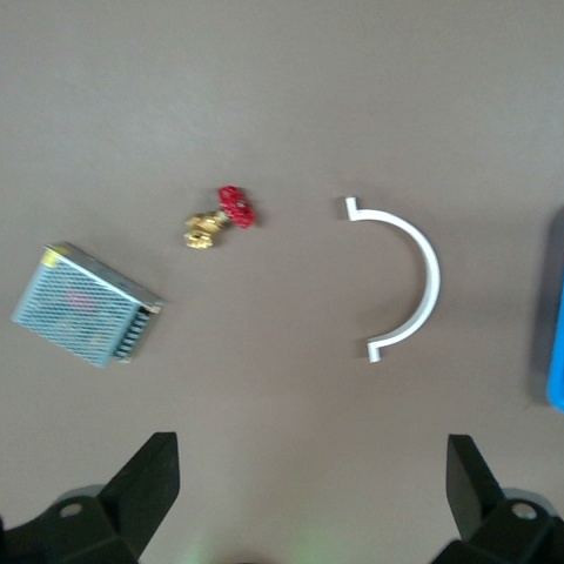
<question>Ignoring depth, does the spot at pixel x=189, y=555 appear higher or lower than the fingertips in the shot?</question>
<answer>lower</answer>
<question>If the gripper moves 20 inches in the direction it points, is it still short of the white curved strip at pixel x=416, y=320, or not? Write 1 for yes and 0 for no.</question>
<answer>0</answer>
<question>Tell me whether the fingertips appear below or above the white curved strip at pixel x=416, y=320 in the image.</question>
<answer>below</answer>
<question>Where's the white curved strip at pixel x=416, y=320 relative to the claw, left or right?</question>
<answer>right</answer>
